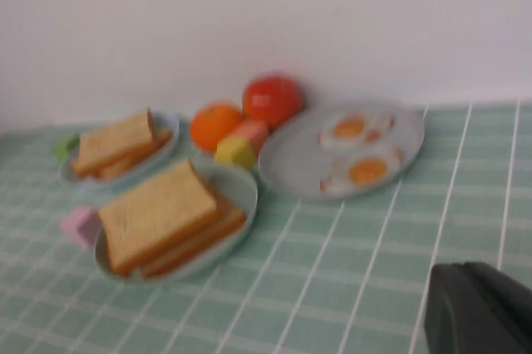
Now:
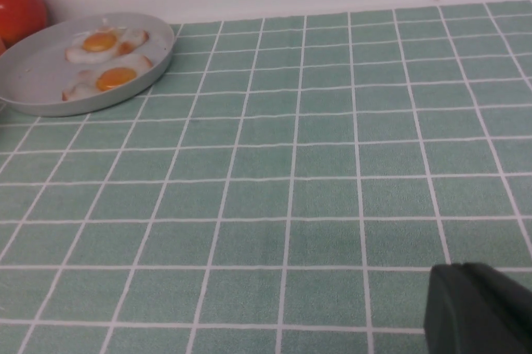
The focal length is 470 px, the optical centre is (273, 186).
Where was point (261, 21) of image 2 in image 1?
[515, 103]
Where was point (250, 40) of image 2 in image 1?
[504, 125]
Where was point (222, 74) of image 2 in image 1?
[476, 166]
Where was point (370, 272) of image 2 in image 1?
out of view
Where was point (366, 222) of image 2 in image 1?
out of view
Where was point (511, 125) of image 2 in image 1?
out of view
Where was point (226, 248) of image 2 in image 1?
out of view
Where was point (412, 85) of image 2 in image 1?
out of view
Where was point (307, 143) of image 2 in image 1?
out of view
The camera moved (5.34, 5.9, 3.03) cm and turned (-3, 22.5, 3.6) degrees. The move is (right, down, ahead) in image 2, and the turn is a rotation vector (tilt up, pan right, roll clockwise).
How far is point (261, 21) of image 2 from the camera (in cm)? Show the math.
Same point in image 1: (515, 103)
Lens distortion: small
Without the rotation = (515, 103) rotated by (3, -22.5, -3.6) degrees = (308, 79)
Disparity in y = 79 - 21 = 58 px
Pixels from centre = 79 - 186 = -107 px
Depth = (focal length * move down - pixels from centre * move ahead) / disparity = (470 * 5.9 - (-107) * 3.03) / 58 = (2773 - (-324.21)) / 58 = 3097.21 / 58 = 53.4 cm
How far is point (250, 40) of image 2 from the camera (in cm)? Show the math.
Same point in image 1: (504, 125)
Lens distortion: small
Without the rotation = (504, 125) rotated by (3, -22.5, -3.6) degrees = (300, 99)
Disparity in y = 99 - 40 = 59 px
Pixels from centre = 99 - 186 = -87 px
Depth = (focal length * move down - pixels from centre * move ahead) / disparity = (470 * 5.9 - (-87) * 3.03) / 59 = (2773 - (-263.61)) / 59 = 3036.61 / 59 = 51.5 cm
